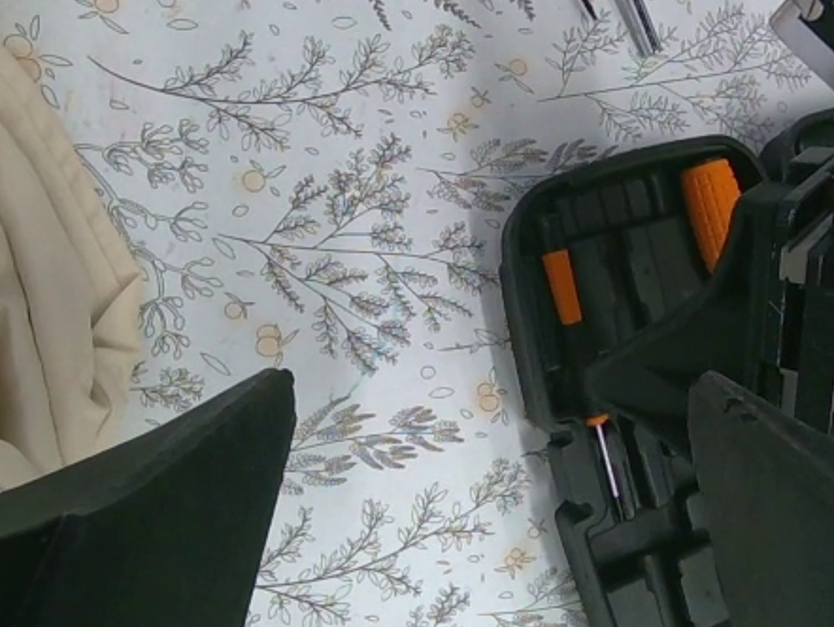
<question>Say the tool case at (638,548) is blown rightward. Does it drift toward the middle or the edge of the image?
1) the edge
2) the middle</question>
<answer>1</answer>
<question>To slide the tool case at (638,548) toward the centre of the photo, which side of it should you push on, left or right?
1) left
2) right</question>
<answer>2</answer>
